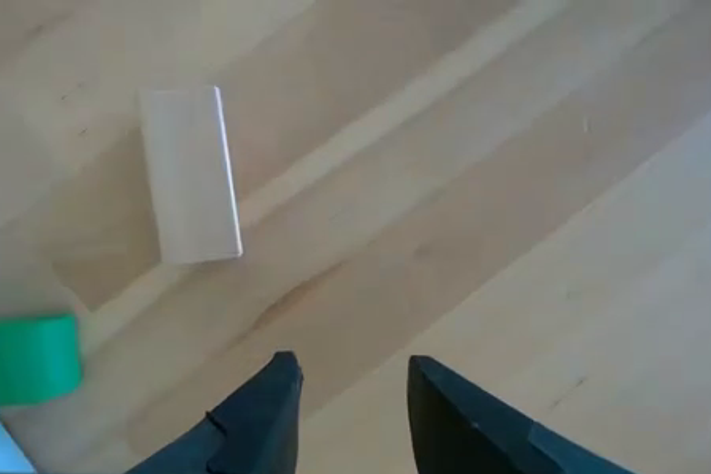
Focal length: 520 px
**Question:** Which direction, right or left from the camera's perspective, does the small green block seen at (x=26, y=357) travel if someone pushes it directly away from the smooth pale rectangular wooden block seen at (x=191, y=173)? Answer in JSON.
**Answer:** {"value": "left"}

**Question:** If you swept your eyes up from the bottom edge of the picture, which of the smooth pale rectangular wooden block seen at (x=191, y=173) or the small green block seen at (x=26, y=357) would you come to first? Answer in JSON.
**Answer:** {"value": "the small green block"}

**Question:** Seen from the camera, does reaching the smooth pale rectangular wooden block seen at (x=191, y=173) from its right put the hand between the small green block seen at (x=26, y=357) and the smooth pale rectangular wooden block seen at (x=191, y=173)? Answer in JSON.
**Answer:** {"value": "no"}

